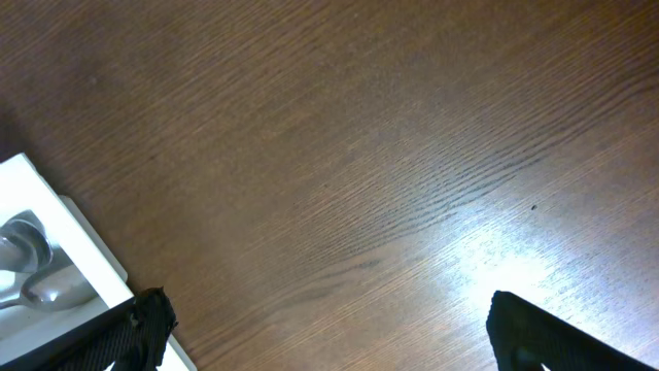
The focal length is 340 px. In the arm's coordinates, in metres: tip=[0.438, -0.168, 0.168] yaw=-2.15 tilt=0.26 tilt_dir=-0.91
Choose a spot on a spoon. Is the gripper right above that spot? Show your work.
Spoon: at (26, 254)
Spot straight below the gripper: (308, 189)
Gap right in the picture ≈ -0.206 m
Gap up in the picture ≈ -0.044 m
Picture right, in the arm's axes = (cos(yaw), sin(yaw)) = (cos(-2.15), sin(-2.15)) = (-0.547, -0.837)
Picture up, in the arm's axes = (-sin(yaw), cos(yaw)) = (0.837, -0.547)
Move = gap right × picture right + gap up × picture up = -0.206 × (-0.547, -0.837) + (-0.044) × (0.837, -0.547) = (0.076, 0.196) m
Target = tip + move = (0.438, -0.168) + (0.076, 0.196) = (0.514, 0.028) m
Length of the move = √(0.076² + 0.196²) = 0.210 m
Lined up (within 0.02 m)? 0.210 ≥ 0.02, so no
